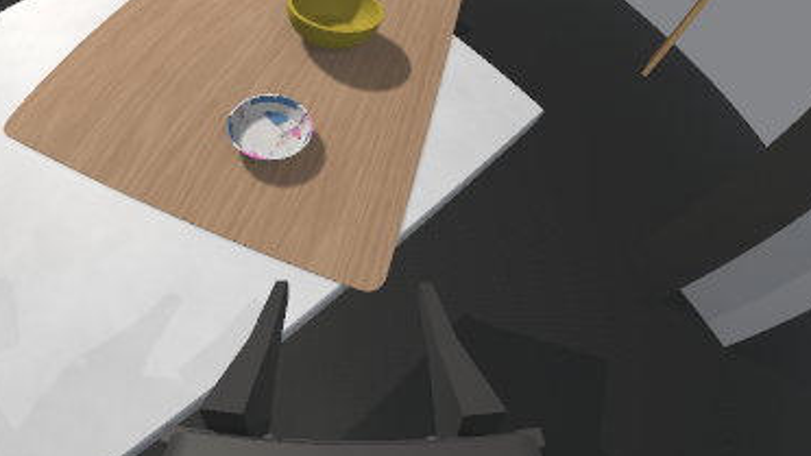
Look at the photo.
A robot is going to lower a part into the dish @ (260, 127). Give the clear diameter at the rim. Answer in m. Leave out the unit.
0.07
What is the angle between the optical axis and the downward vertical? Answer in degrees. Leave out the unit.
33
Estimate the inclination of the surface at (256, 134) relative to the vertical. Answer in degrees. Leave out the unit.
90
